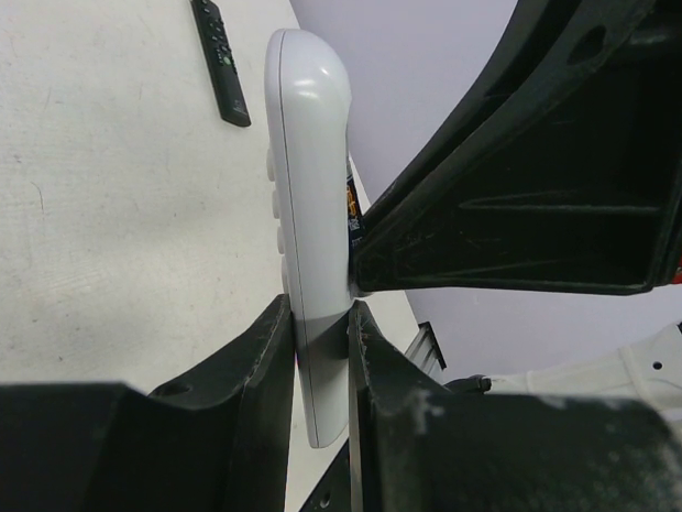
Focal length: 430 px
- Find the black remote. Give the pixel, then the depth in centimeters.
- (220, 58), 46.1 cm
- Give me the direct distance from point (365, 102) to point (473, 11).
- roughly 21.7 cm
